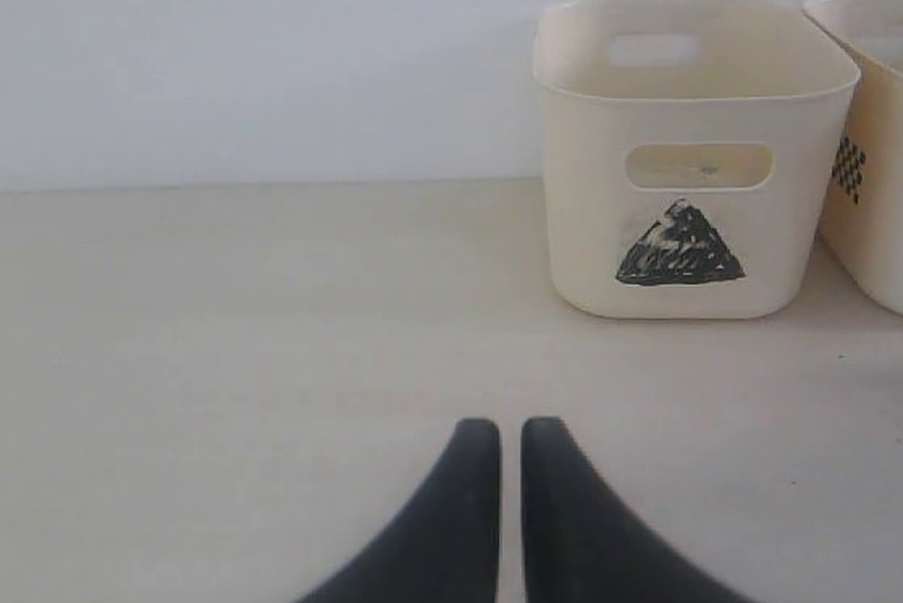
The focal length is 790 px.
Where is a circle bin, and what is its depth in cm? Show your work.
Position in the image: (695, 112)
Edges: (543, 157), (832, 157)
Span in the image = 832 - 543 = 289 px
Real span ≈ 15.8 cm
Depth = focal length * real span / span in the image = 790 * 15.8 / 289 = 43.2 cm
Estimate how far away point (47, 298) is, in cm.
53.7
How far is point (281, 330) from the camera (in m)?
0.496
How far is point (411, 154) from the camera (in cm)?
68.6
